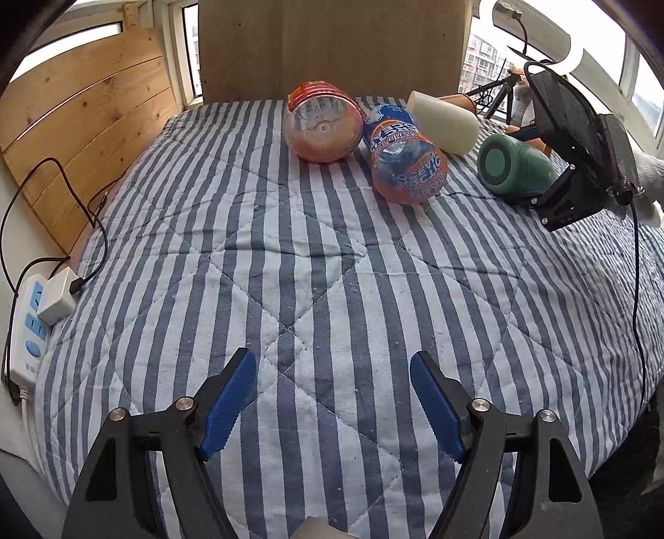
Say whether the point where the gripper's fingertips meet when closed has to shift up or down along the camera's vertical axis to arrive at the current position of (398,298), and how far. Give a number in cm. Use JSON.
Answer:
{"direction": "up", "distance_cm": 2.5}

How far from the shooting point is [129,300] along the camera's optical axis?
15.1 centimetres

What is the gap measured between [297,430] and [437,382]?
77mm

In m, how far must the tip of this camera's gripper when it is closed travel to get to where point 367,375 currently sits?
0.03

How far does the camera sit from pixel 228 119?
346 millimetres

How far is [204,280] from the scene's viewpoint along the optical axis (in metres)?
0.17

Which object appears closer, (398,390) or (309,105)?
(398,390)

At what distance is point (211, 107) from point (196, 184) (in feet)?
0.91

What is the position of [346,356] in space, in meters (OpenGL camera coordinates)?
(0.008, -0.042, -0.141)

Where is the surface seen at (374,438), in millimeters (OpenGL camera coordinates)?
(22, -82, -116)

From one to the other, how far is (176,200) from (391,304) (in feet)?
0.76

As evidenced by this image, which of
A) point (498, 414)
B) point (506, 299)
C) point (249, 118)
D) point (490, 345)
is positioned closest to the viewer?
point (498, 414)

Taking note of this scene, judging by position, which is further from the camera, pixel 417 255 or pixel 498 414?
pixel 417 255

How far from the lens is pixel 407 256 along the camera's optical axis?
0.600ft

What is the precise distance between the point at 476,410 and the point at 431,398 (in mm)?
22

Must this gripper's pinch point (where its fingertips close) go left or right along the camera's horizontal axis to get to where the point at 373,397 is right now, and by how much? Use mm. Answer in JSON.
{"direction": "right", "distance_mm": 22}

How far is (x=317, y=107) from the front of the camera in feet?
0.67

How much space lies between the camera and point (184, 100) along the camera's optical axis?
43.9 centimetres

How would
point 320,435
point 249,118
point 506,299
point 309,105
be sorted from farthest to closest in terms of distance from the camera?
point 249,118 → point 309,105 → point 506,299 → point 320,435

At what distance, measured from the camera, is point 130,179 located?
0.25 metres

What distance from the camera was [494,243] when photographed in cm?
19.9

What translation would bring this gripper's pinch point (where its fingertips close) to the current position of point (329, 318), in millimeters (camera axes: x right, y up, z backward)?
(-2, 13, -24)

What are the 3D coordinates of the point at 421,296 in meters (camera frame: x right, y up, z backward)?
(0.059, -0.009, -0.164)

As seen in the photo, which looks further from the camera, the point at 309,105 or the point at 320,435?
the point at 309,105

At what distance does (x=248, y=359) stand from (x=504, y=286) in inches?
7.44

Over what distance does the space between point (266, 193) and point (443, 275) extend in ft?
0.55

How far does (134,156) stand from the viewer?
1.031 feet
